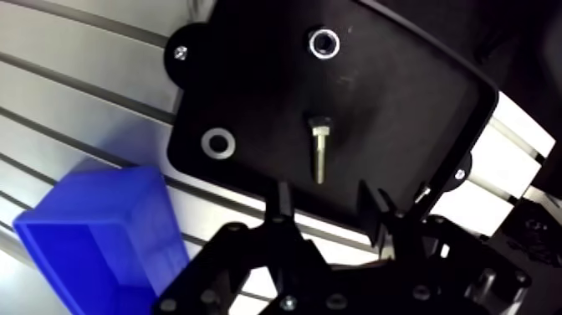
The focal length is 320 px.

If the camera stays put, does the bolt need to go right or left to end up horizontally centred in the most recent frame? right
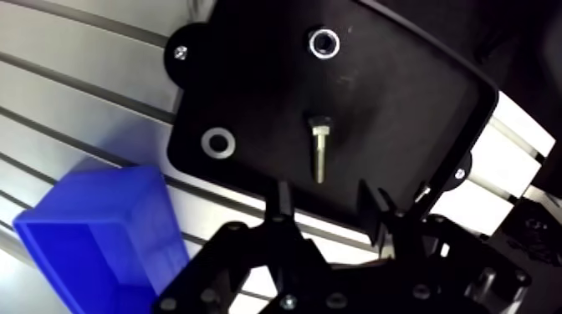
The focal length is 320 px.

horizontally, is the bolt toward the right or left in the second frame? left
